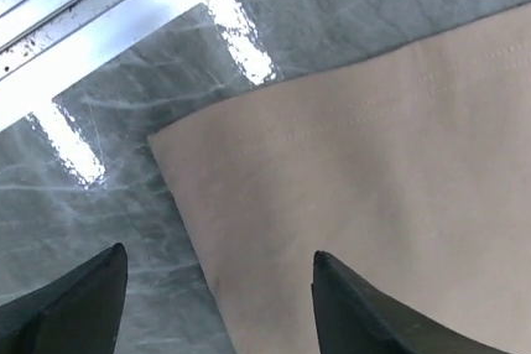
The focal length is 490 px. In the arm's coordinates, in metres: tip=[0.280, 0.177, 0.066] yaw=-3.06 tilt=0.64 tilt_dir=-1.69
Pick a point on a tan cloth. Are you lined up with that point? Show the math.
Tan cloth: at (457, 164)
Spot straight below the gripper: (204, 211)
Offset right in the picture ≈ 0.109 m
Offset up in the picture ≈ 0.019 m
Picture right, in the arm's axes = (cos(yaw), sin(yaw)) = (cos(-3.06), sin(-3.06)) = (-0.997, -0.082)
Picture up, in the arm's axes = (-sin(yaw), cos(yaw)) = (0.082, -0.997)
Move = offset right × picture right + offset up × picture up = 0.109 × (-0.997, -0.082) + 0.019 × (0.082, -0.997) = (-0.107, -0.028) m
Goal = tip + move = (0.280, 0.177) + (-0.107, -0.028) = (0.173, 0.149) m
Length of the move = √((-0.107)² + (-0.028)²) = 0.111 m
Lined up (within 0.02 m)? 0.111 ≥ 0.02, so no
